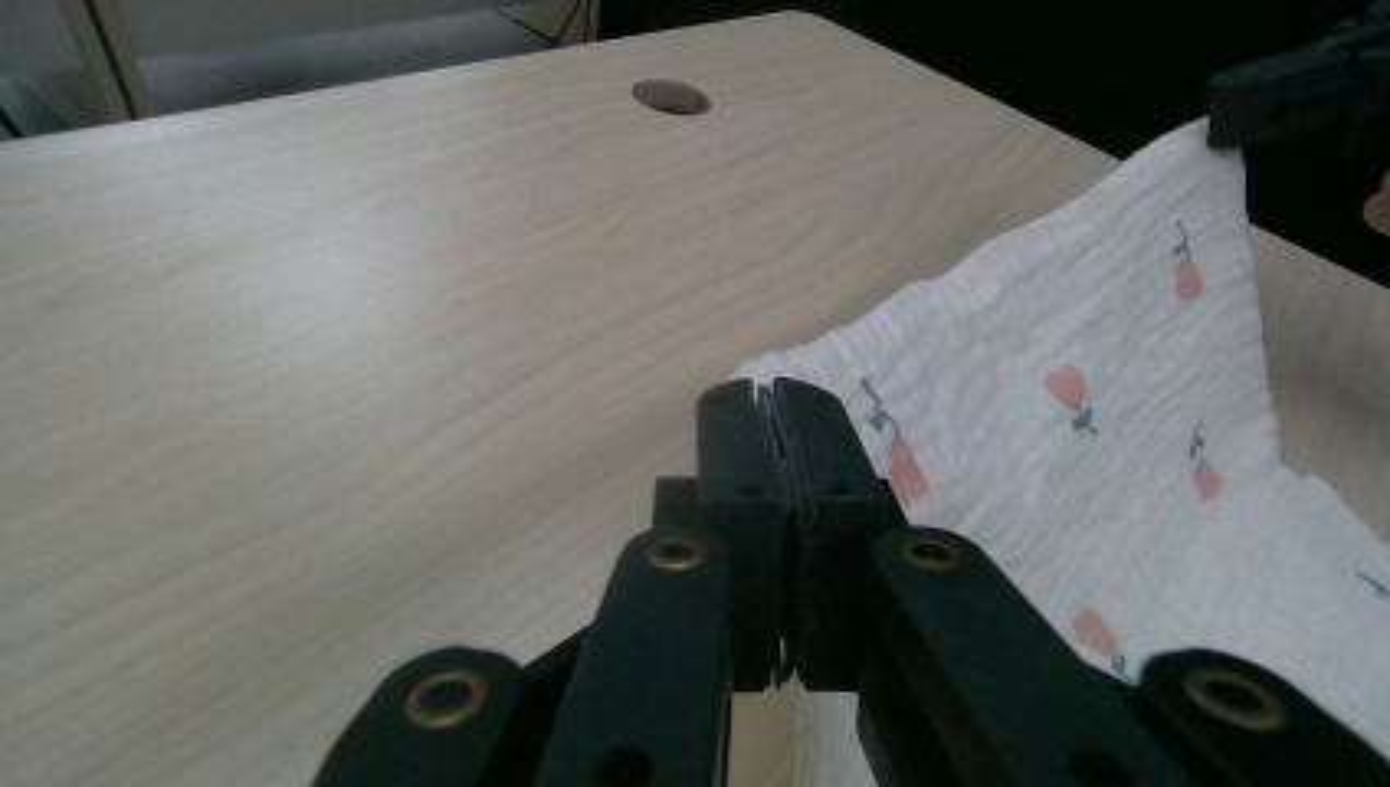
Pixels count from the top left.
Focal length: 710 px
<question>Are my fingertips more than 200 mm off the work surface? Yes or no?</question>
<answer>No.</answer>
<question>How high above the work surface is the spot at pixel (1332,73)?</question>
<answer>131 mm.</answer>
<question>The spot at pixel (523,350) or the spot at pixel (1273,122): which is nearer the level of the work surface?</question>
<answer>The spot at pixel (523,350).</answer>
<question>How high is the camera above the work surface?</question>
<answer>184 mm.</answer>
